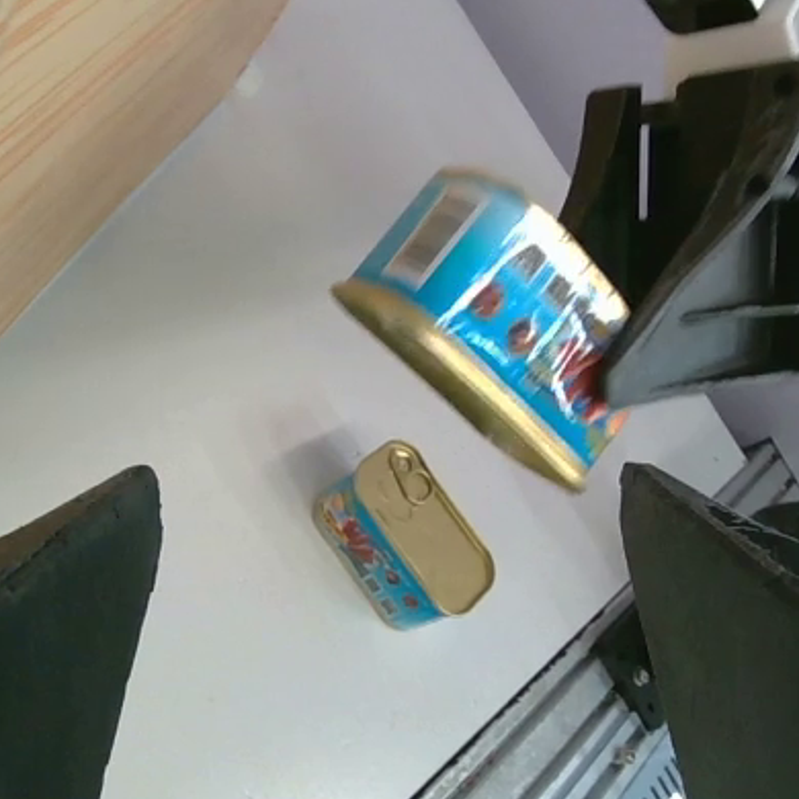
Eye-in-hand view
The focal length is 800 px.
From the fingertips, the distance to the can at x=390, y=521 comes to 29 cm.
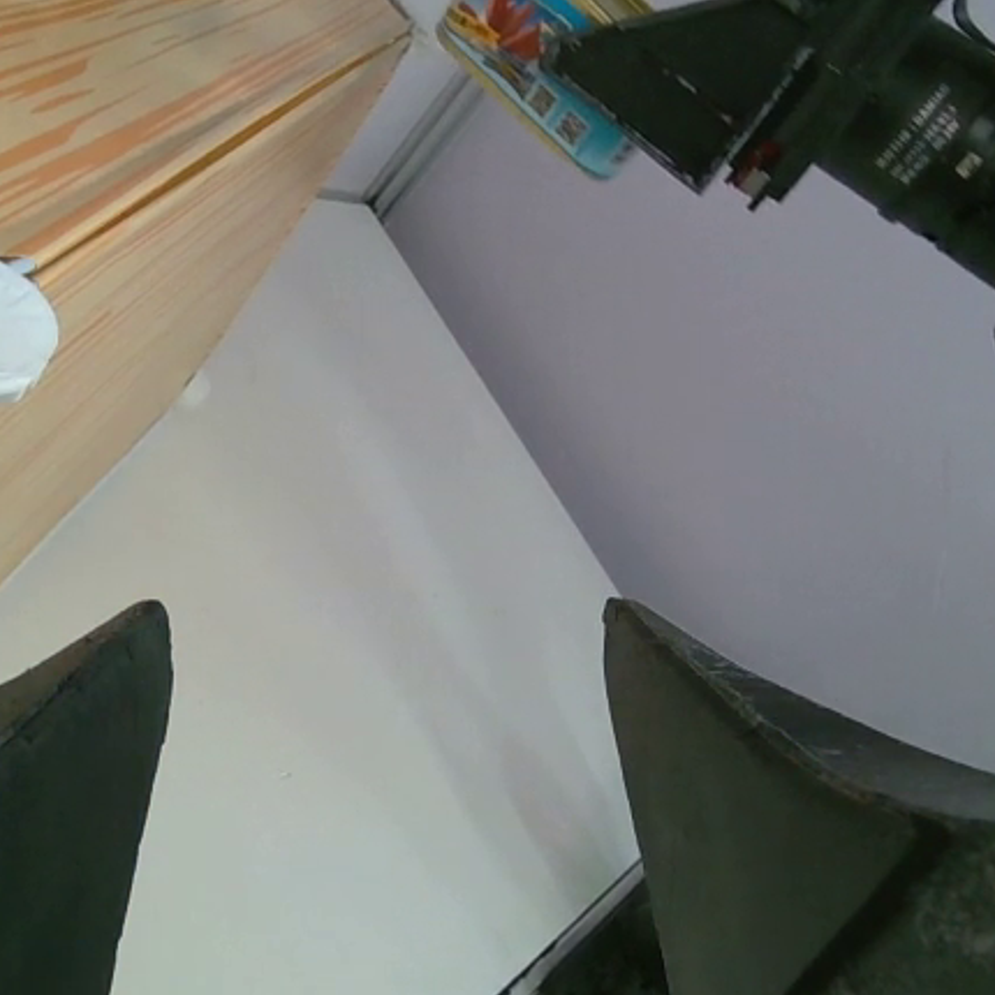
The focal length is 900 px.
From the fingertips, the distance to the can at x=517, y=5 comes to 29 cm.
